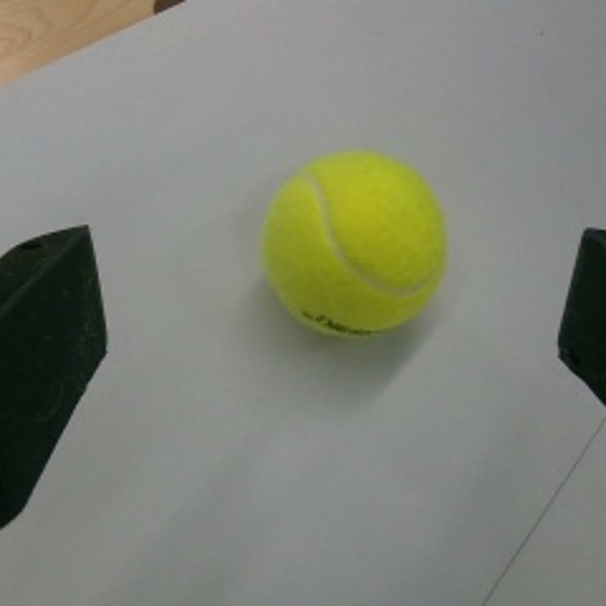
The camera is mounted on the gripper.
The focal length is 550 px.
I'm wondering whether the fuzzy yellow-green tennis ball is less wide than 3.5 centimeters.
No
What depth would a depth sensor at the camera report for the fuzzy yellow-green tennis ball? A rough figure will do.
17 centimeters
